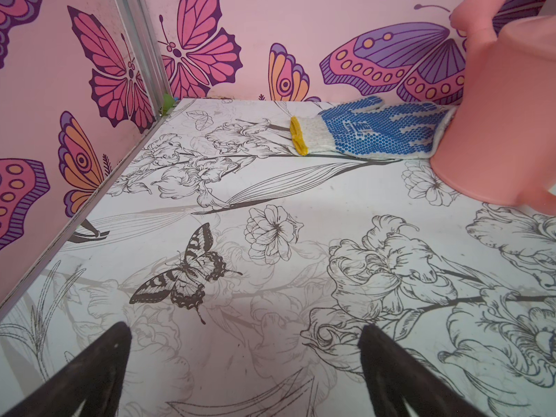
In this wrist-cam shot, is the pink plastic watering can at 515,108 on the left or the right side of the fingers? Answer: right
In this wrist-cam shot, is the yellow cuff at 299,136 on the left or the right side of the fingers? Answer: right
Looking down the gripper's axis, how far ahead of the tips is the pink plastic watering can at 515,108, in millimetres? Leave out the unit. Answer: 128
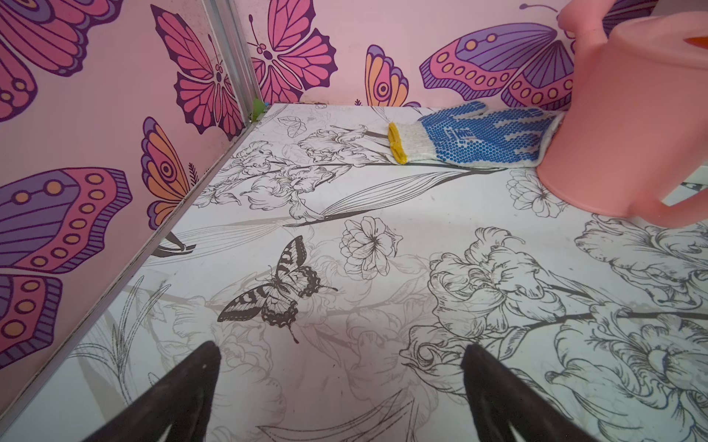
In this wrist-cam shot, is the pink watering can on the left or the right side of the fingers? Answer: right
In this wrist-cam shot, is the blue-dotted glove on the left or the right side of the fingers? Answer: right
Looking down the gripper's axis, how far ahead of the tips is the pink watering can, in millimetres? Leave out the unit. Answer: 131
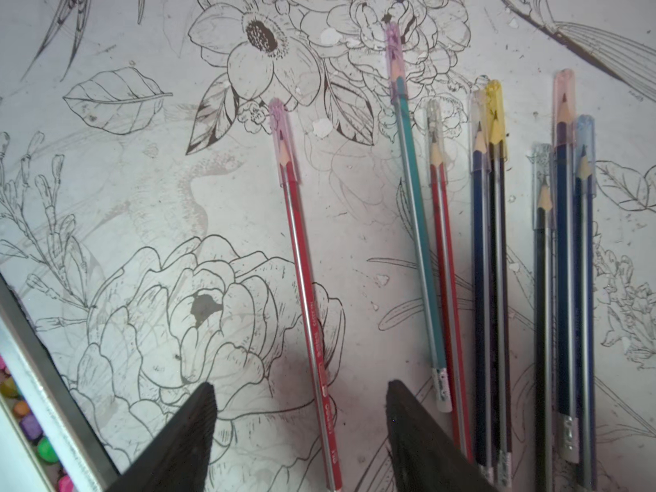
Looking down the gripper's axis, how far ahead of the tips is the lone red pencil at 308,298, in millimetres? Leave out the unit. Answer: 55
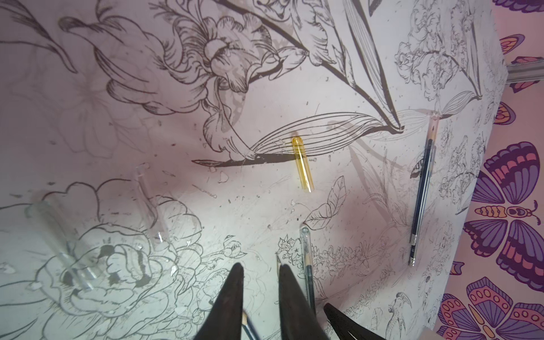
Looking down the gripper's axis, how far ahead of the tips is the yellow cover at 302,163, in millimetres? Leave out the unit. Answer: 92
